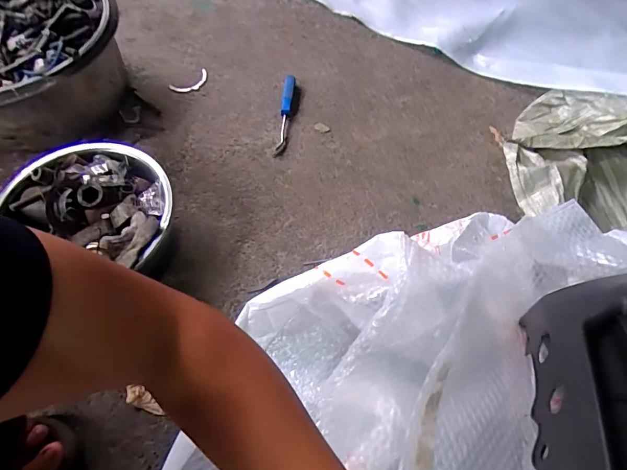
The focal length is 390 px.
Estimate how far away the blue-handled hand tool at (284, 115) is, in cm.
77.9
